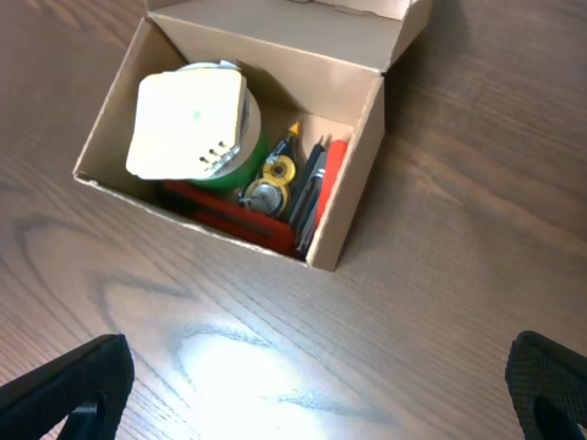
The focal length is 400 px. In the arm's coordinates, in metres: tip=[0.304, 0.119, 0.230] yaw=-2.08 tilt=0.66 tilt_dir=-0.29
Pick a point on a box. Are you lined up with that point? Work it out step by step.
Box: at (313, 49)
Spot straight below the gripper: (368, 323)
Offset right in the picture: about -0.028 m
Offset up in the picture: about 0.183 m
Picture right, in the arm's axes = (cos(yaw), sin(yaw)) = (cos(-2.08), sin(-2.08)) = (-0.487, -0.873)
Picture up, in the arm's axes = (-sin(yaw), cos(yaw)) = (0.873, -0.487)
Move = offset right * picture right + offset up * picture up = -0.028 * (-0.487, -0.873) + 0.183 * (0.873, -0.487) = (0.173, -0.065) m
Target = tip + move = (0.304, 0.119) + (0.173, -0.065) = (0.477, 0.054) m
Distance to move = sqrt(0.173^2 + (-0.065)^2) = 0.185 m
Lined up (within 0.02 m)? 0.185 >= 0.02, so no
